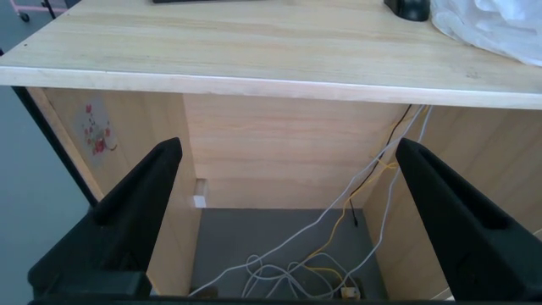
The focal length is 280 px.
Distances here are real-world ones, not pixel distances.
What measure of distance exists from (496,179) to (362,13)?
498 millimetres

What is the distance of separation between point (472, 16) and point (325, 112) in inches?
21.78

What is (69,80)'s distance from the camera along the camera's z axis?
0.768 feet

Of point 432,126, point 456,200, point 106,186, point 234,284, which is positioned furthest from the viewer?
point 234,284

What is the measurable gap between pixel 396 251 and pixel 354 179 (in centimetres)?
29.3

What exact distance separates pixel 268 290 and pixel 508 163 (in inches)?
32.18

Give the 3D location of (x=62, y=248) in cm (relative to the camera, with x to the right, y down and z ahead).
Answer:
(-5.4, 2.2, 7.3)

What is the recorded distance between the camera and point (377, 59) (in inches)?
11.36

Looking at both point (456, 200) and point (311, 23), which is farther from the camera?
point (311, 23)

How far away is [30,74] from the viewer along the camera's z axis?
229mm

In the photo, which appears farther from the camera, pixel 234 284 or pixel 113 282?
pixel 234 284

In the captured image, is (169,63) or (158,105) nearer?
(169,63)

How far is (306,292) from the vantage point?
1034mm

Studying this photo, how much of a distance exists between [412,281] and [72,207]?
1.348 metres

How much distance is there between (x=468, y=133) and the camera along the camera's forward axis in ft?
2.234

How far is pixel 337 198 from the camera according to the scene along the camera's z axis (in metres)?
1.187

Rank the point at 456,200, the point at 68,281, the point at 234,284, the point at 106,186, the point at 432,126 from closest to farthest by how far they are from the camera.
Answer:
the point at 68,281
the point at 456,200
the point at 106,186
the point at 432,126
the point at 234,284

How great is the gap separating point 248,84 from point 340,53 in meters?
0.112

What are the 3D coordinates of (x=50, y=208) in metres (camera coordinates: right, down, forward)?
(-0.908, 0.192, 1.158)

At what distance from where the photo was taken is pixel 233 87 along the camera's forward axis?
0.807ft

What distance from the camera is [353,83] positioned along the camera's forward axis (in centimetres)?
25.5

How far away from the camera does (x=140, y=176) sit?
0.102 m

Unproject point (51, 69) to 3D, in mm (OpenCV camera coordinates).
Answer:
(-179, -76, 228)
